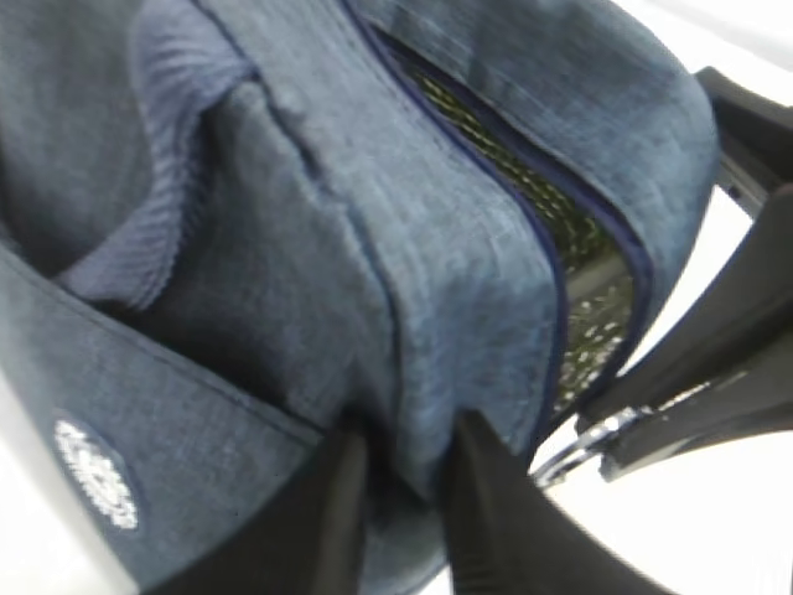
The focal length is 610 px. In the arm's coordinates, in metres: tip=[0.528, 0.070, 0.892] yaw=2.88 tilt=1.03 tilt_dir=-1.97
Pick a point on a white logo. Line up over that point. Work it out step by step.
White logo: pixel (93, 471)
Going straight down, the gripper lands at: (410, 456)
Offset right in the image ≈ -0.071 m
Offset up in the image ≈ 0.012 m, after correcting for the viewing angle (in raw pixels, the point is below the landing spot)
Image right, in the arm's axes = (cos(yaw), sin(yaw)) = (cos(2.88), sin(2.88)) = (-0.966, 0.259)
Image up, in the arm's axes = (-sin(yaw), cos(yaw)) = (-0.259, -0.966)
Move = offset right × image right + offset up × image up = -0.071 × (-0.966, 0.259) + 0.012 × (-0.259, -0.966) = (0.065, -0.030) m
Goal = tip + move = (0.528, 0.070) + (0.065, -0.030) = (0.593, 0.040) m
Length of the move = √(0.065² + (-0.030)²) = 0.072 m
Already lined up (within 0.02 m)? 0.072 ≥ 0.02, so no
